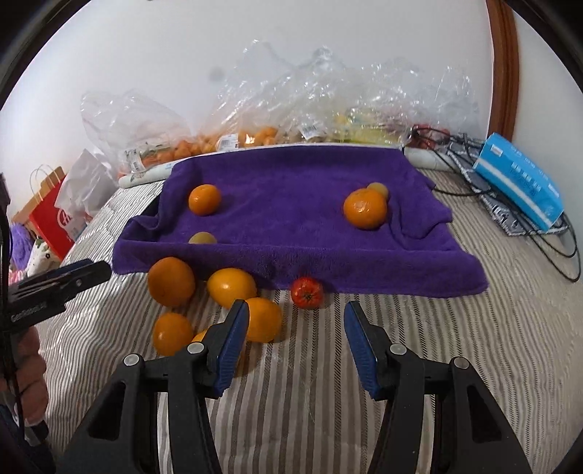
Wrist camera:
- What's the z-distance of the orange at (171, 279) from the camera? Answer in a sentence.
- The camera's distance to the orange at (171, 279) comes out to 15.9 centimetres.
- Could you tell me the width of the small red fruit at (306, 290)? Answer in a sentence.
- The physical width of the small red fruit at (306, 290) comes out to 2.3 centimetres.
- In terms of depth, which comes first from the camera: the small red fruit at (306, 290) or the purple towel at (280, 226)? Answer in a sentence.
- Comparing the small red fruit at (306, 290) and the purple towel at (280, 226), the smaller distance from the camera belongs to the small red fruit.
